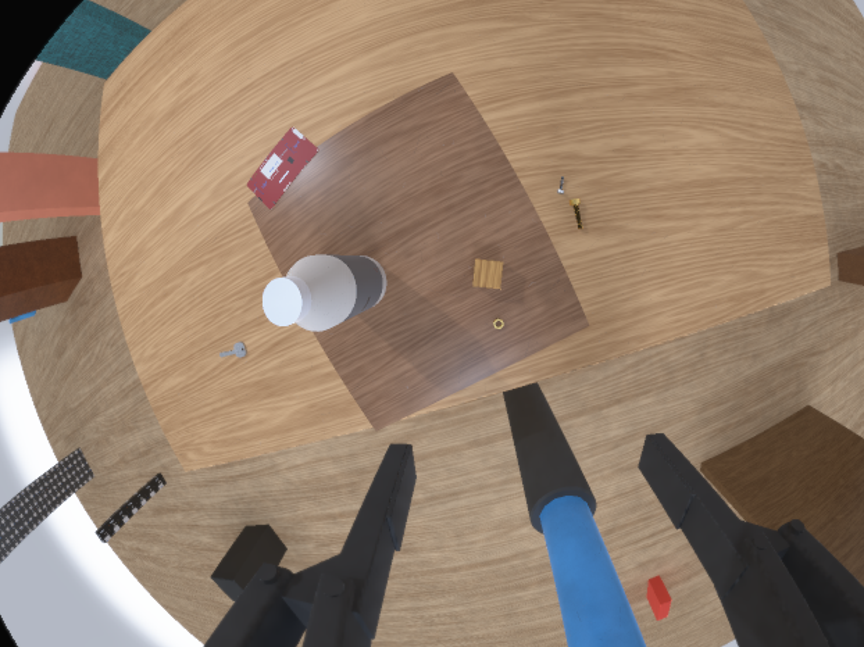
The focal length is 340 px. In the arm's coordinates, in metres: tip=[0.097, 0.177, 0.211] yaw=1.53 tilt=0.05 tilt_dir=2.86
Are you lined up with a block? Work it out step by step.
Block: pixel (488, 274)
Spot straight below the gripper: (491, 321)
Error right in the image ≈ -0.005 m
Error up in the image ≈ 0.049 m
Image right, in the arm's axes = (cos(yaw), sin(yaw)) = (cos(1.53), sin(1.53)) = (0.041, 0.999)
Image up, in the arm's axes = (-sin(yaw), cos(yaw)) = (-0.999, 0.041)
Move = error right · image right + error up · image up = -0.005 · (0.041, 0.999) + 0.049 · (-0.999, 0.041) = (-0.049, -0.003) m
Target = tip + move = (0.097, 0.177) + (-0.049, -0.003) = (0.048, 0.174) m
Length of the move = √((-0.049)² + (-0.003)²) = 0.049 m
Lined up (within 0.02 m)? 0.049 ≥ 0.02, so no
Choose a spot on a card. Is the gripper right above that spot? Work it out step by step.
Card: pixel (281, 167)
Spot straight below the gripper: (491, 321)
Error right in the image ≈ -0.229 m
Error up in the image ≈ 0.187 m
Image right, in the arm's axes = (cos(yaw), sin(yaw)) = (cos(1.53), sin(1.53)) = (0.041, 0.999)
Image up, in the arm's axes = (-sin(yaw), cos(yaw)) = (-0.999, 0.041)
Move = error right · image right + error up · image up = -0.229 · (0.041, 0.999) + 0.187 · (-0.999, 0.041) = (-0.196, -0.221) m
Target = tip + move = (0.097, 0.177) + (-0.196, -0.221) = (-0.099, -0.044) m
Length of the move = √((-0.196)² + (-0.221)²) = 0.295 m
Lined up (within 0.02 m)? 0.295 ≥ 0.02, so no
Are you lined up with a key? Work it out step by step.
Key: pixel (236, 350)
Spot straight below the gripper: (491, 321)
Error right in the image ≈ -0.312 m
Error up in the image ≈ -0.021 m
Image right, in the arm's axes = (cos(yaw), sin(yaw)) = (cos(1.53), sin(1.53)) = (0.041, 0.999)
Image up, in the arm's axes = (-sin(yaw), cos(yaw)) = (-0.999, 0.041)
Move = error right · image right + error up · image up = -0.312 · (0.041, 0.999) + (-0.021) · (-0.999, 0.041) = (0.008, -0.313) m
Target = tip + move = (0.097, 0.177) + (0.008, -0.313) = (0.105, -0.136) m
Length of the move = √(0.008² + (-0.313)²) = 0.313 m
Lined up (within 0.02 m)? 0.313 ≥ 0.02, so no
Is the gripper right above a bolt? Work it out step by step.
Bolt: pixel (577, 211)
Spot straight below the gripper: (491, 321)
Error right in the image ≈ 0.085 m
Error up in the image ≈ 0.114 m
Image right, in the arm's axes = (cos(yaw), sin(yaw)) = (cos(1.53), sin(1.53)) = (0.041, 0.999)
Image up, in the arm's axes = (-sin(yaw), cos(yaw)) = (-0.999, 0.041)
Move = error right · image right + error up · image up = 0.085 · (0.041, 0.999) + 0.114 · (-0.999, 0.041) = (-0.110, 0.090) m
Target = tip + move = (0.097, 0.177) + (-0.110, 0.090) = (-0.013, 0.267) m
Length of the move = √((-0.110)² + 0.090²) = 0.142 m
Lined up (within 0.02 m)? 0.142 ≥ 0.02, so no
